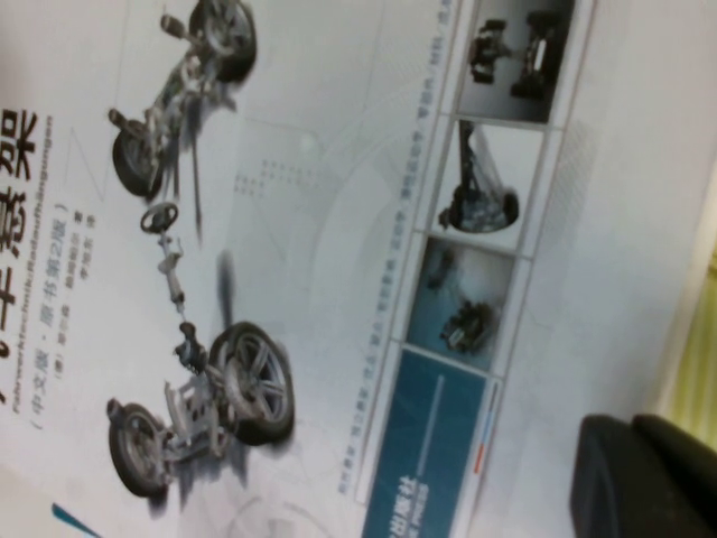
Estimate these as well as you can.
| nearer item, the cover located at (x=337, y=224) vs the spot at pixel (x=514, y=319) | The spot at pixel (x=514, y=319) |
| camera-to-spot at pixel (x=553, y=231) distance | 142 millimeters |
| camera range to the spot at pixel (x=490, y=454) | 151 millimeters |
